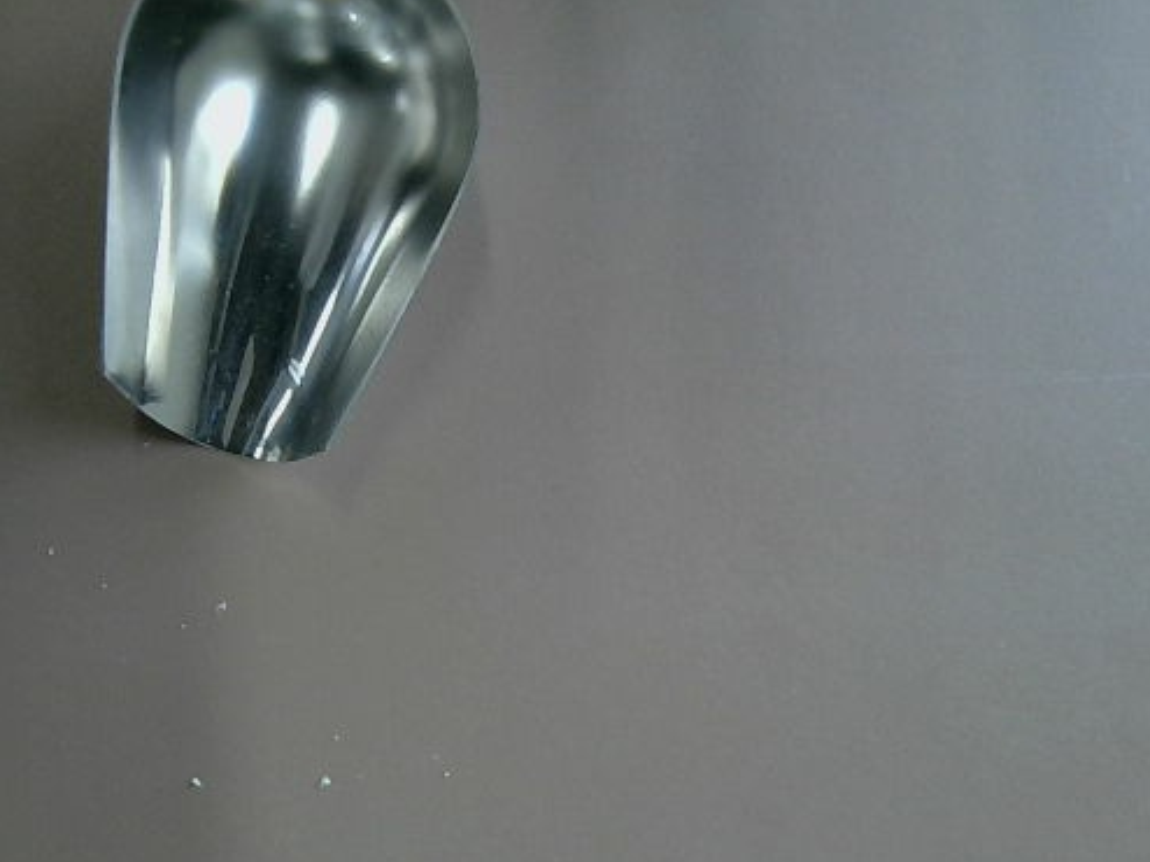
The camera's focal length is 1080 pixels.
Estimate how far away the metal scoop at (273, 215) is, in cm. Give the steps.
Physical span ≈ 9.3 cm
Endpoints: (103, 208), (447, 223)
Span in the image = √((447 − 103)² + (223 − 208)²) = 344 px
Distance = focal length × physical span / span in the image = 1080 × 9.3 / 344 = 29.2 cm
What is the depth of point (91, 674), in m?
0.33
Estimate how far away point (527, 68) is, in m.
0.33
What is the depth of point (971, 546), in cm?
34.7
